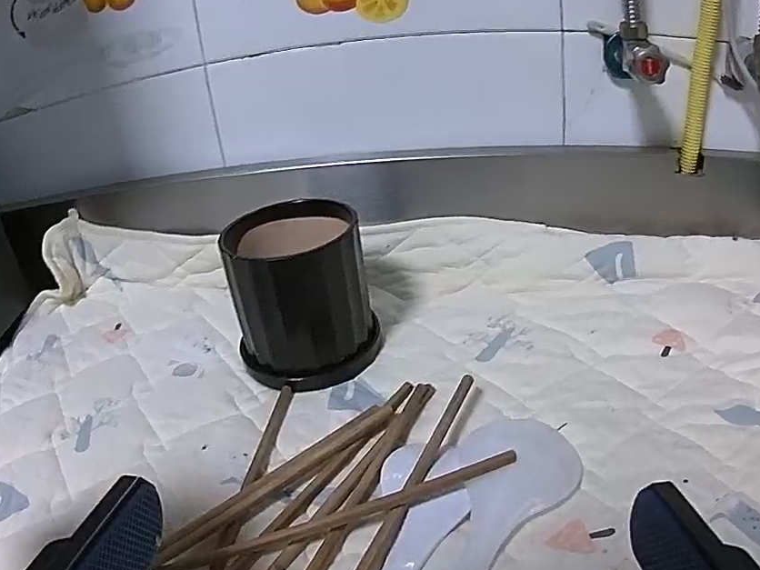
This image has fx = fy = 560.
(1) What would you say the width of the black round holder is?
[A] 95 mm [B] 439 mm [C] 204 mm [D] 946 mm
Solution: [A]
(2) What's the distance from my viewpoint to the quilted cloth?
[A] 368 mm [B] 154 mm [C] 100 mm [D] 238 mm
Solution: [A]
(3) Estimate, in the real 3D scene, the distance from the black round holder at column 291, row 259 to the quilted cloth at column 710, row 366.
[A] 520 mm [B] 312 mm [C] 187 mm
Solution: [B]
